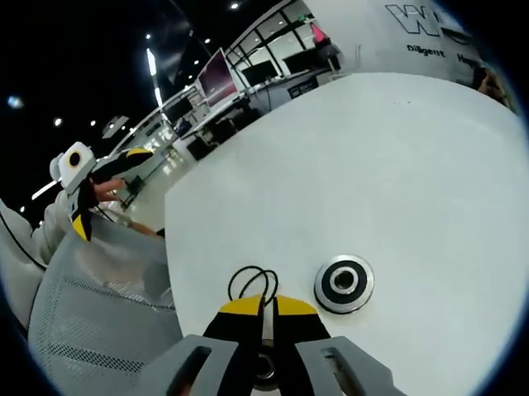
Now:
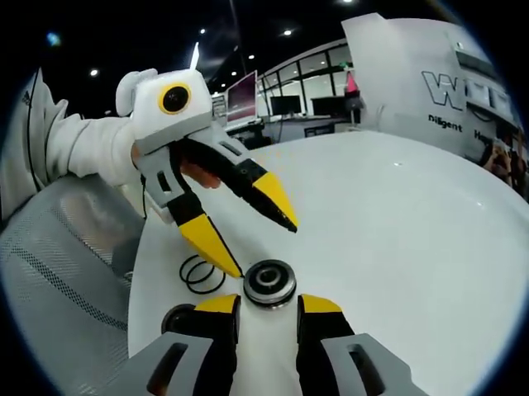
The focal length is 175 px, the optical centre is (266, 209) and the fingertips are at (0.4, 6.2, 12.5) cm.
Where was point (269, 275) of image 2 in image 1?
[344, 280]
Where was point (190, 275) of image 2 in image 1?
[245, 292]
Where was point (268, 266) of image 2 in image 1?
[340, 267]
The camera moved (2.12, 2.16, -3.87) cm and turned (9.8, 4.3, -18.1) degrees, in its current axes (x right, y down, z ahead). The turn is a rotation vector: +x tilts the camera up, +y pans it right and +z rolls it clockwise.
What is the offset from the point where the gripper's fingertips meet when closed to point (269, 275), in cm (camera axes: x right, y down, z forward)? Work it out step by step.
Match in image 1: (344, 280)
Lens distortion: too large to triangulate
Estimated depth ≈ 13.1 cm
Right of the camera ≈ 0.2 cm
Down from the camera ≈ 5.2 cm
From the fingertips = (right, down, depth) - fingertips = (0.2, 5.2, 13.1) - (0.4, 6.2, 12.5) = (-0.2, -1.0, 0.6) cm
Is that point where the fingertips would close? maybe
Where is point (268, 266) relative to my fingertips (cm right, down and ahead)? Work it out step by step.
Match in image 1: (340, 267)
Lens distortion: too large to triangulate
Estimated depth ≈ 14.0 cm
Right of the camera ≈ 0.1 cm
Down from the camera ≈ 4.7 cm
From the fingertips = (right, down, depth) - fingertips = (0.1, 4.7, 14.0) - (0.4, 6.2, 12.5) = (-0.3, -1.5, 1.5) cm
Is that point where the fingertips would close? maybe
